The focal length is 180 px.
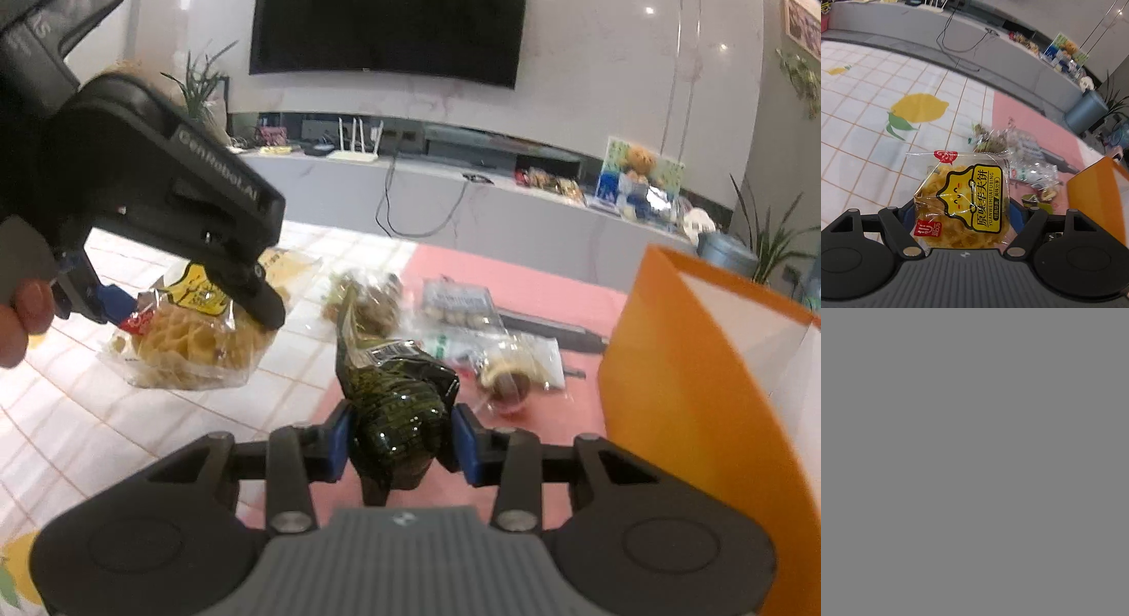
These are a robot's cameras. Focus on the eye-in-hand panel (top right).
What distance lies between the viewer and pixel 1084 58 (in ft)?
4.283

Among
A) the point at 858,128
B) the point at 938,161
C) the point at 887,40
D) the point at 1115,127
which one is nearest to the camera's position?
the point at 938,161

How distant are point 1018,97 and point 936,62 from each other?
2.242ft

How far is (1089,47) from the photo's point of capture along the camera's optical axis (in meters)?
1.214

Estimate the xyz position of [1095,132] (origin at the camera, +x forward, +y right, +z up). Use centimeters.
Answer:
(175.9, 145.2, 27.1)

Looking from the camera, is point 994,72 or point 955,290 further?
point 994,72

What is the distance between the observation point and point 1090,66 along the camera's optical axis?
137.5 cm

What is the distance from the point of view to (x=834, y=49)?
11.27 inches

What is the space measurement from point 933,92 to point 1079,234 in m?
0.336

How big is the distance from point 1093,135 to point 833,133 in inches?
86.43

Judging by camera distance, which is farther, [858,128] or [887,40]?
[887,40]

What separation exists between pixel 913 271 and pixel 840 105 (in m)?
0.298

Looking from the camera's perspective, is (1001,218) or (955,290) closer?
(955,290)

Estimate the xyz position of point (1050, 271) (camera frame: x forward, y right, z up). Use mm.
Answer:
(47, 27, -40)

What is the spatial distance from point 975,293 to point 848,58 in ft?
1.524

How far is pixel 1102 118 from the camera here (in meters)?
1.554

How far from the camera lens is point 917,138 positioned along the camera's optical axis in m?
0.258

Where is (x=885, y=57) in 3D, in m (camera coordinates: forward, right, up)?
(0.336, -0.210, 0.234)

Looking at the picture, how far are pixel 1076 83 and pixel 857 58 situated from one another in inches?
66.34

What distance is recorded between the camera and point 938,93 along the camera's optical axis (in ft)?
1.091

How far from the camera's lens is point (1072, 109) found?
146.1 centimetres

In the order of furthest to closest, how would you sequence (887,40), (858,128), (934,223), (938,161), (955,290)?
(887,40) > (858,128) > (938,161) > (934,223) > (955,290)

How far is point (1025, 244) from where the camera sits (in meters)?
0.063
